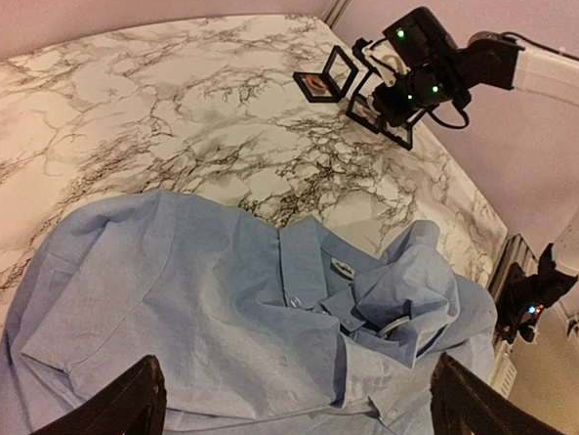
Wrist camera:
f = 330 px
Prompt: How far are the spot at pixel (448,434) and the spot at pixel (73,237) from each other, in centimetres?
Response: About 31.7 centimetres

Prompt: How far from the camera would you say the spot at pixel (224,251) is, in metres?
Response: About 0.302 metres

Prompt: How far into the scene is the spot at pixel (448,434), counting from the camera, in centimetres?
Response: About 7.7 centimetres

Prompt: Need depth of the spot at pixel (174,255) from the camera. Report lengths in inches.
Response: About 11.9 inches

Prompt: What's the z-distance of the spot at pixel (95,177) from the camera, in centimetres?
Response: About 31.7 centimetres

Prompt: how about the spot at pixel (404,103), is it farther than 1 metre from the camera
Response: No

